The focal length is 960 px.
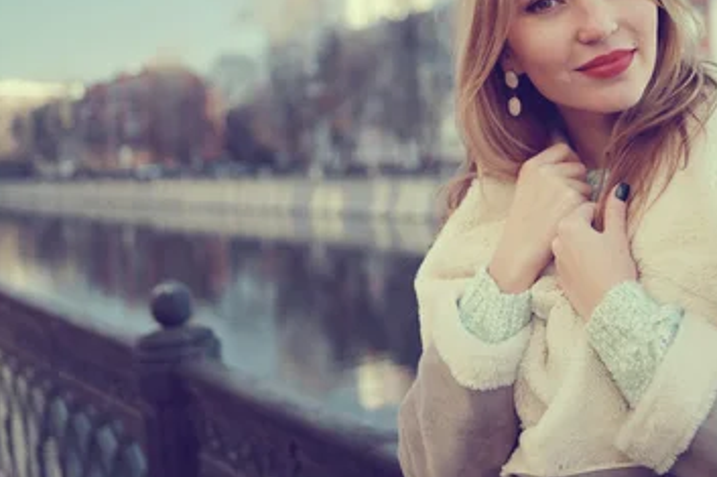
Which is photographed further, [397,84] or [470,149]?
[397,84]

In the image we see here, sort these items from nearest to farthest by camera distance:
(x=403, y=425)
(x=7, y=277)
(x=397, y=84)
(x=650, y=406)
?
1. (x=650, y=406)
2. (x=403, y=425)
3. (x=7, y=277)
4. (x=397, y=84)

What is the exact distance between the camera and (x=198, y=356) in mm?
2288

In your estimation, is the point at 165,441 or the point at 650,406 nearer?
the point at 650,406

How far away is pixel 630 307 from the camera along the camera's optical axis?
100 centimetres

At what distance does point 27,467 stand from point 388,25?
120 ft

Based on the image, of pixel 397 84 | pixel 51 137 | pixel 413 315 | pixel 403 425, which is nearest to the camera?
pixel 403 425

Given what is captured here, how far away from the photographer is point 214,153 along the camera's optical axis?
204 feet

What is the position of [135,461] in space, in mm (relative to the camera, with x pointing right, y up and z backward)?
(-577, -576, -2535)

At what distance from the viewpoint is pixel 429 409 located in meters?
1.16

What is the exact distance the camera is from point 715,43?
35.0 meters

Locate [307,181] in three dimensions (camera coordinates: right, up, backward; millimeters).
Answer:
(-2054, 2323, -38871)

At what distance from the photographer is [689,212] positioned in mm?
1012

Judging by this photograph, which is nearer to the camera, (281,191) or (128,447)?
(128,447)

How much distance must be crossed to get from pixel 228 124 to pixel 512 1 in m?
52.7

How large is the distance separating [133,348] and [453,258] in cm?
133

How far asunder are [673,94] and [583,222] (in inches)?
7.4

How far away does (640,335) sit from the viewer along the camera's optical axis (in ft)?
3.24

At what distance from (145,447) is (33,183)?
65168mm

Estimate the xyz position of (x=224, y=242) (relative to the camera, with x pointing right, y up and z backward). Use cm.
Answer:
(-444, -12, -3195)

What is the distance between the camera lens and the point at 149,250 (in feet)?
104

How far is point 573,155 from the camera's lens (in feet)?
4.02

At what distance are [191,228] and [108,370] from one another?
35.9 meters
